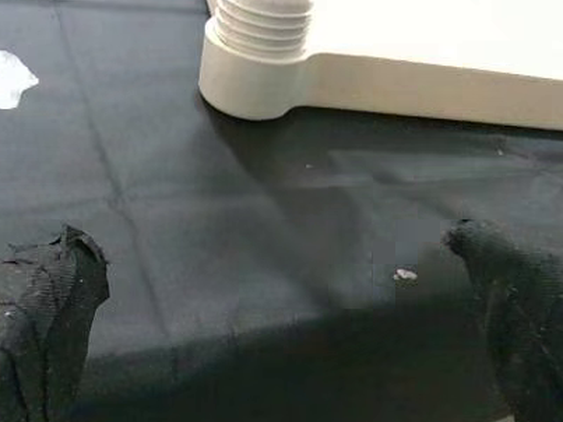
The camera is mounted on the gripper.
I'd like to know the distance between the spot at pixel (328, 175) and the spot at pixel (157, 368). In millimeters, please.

~130 millimeters

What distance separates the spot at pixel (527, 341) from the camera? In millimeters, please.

~85 millimeters

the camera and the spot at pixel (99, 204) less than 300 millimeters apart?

yep

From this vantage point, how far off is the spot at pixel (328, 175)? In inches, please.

~10.8 inches

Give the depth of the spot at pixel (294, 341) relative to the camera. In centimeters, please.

~20.2 centimeters

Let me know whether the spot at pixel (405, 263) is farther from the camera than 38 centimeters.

nope

